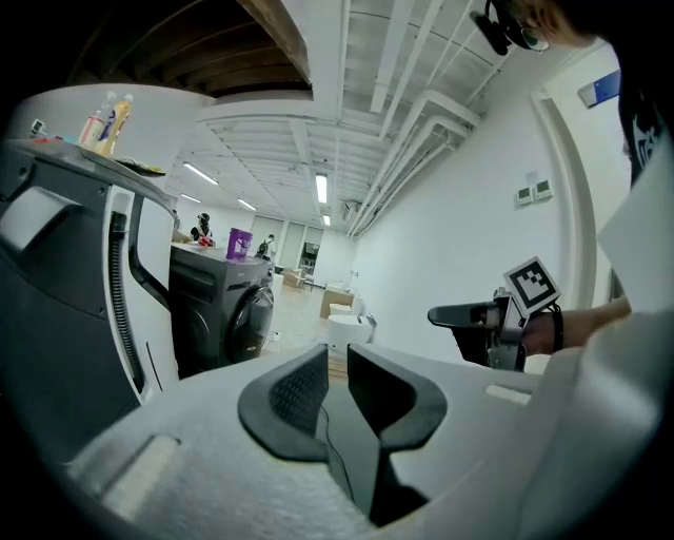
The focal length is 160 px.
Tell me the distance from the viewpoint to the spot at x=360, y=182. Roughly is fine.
2.8 metres
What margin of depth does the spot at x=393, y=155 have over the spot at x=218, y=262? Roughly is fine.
0.9 metres
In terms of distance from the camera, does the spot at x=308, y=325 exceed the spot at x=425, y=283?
yep
